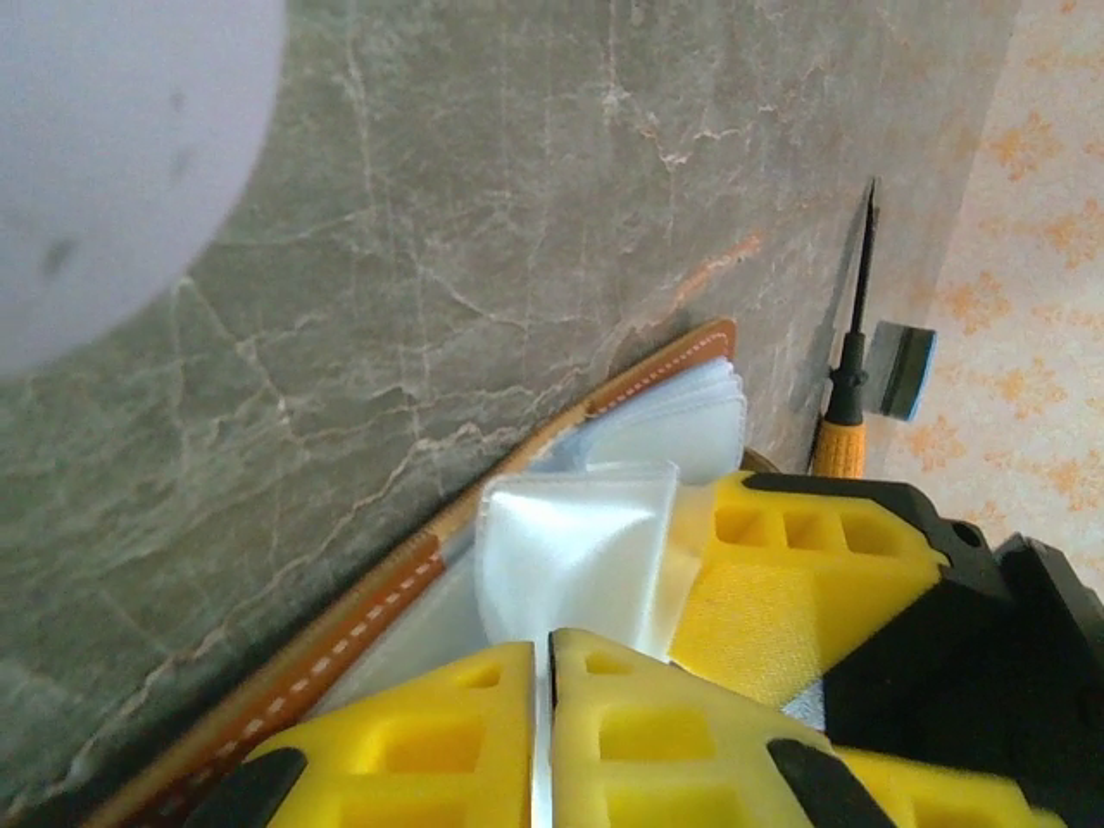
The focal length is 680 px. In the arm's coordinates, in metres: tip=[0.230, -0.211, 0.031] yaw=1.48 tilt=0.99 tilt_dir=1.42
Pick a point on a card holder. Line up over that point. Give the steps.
Card holder: pixel (345, 635)
Going straight down, the gripper lands at: (465, 622)
Gap right in the image ≈ -0.019 m
Gap up in the image ≈ 0.013 m
Image right, in the arm's axes = (cos(yaw), sin(yaw)) = (cos(1.48), sin(1.48)) = (0.091, 0.996)
Image up, in the arm's axes = (-sin(yaw), cos(yaw)) = (-0.996, 0.091)
Move = gap right · image right + gap up · image up = -0.019 · (0.091, 0.996) + 0.013 · (-0.996, 0.091) = (-0.015, -0.018) m
Goal = tip + move = (0.230, -0.211) + (-0.015, -0.018) = (0.215, -0.229) m
Length of the move = √((-0.015)² + (-0.018)²) = 0.023 m
Lined up before the move (within 0.02 m)? 0.023 ≥ 0.02, so no
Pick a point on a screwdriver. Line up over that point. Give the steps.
Screwdriver: pixel (842, 414)
Going straight down, the gripper lands at: (465, 622)
Gap right in the image ≈ 0.244 m
Gap up in the image ≈ -0.074 m, after correcting for the viewing angle (in raw pixels, the point is above the landing spot)
Image right, in the arm's axes = (cos(yaw), sin(yaw)) = (cos(1.48), sin(1.48)) = (0.091, 0.996)
Image up, in the arm's axes = (-sin(yaw), cos(yaw)) = (-0.996, 0.091)
Move = gap right · image right + gap up · image up = 0.244 · (0.091, 0.996) + (-0.074) · (-0.996, 0.091) = (0.096, 0.236) m
Goal = tip + move = (0.230, -0.211) + (0.096, 0.236) = (0.326, 0.025) m
Length of the move = √(0.096² + 0.236²) = 0.255 m
Lined up before the move (within 0.02 m)? 0.255 ≥ 0.02, so no
